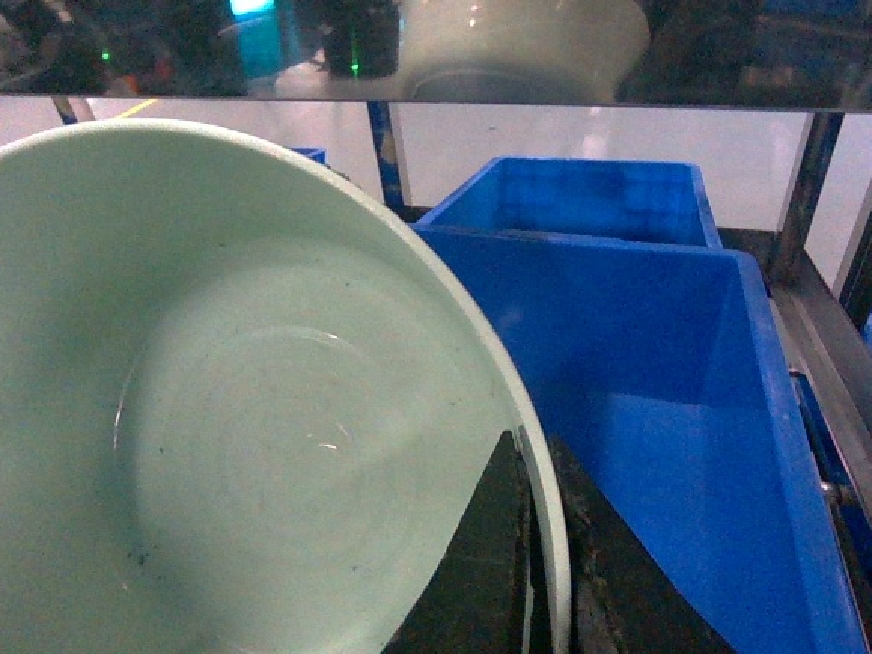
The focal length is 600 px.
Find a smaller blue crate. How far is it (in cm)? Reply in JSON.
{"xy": [622, 199], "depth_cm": 97.9}
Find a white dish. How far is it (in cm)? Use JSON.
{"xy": [250, 400], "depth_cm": 12.1}
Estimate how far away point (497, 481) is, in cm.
8.1
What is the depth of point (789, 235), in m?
0.906
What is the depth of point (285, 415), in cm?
11.9
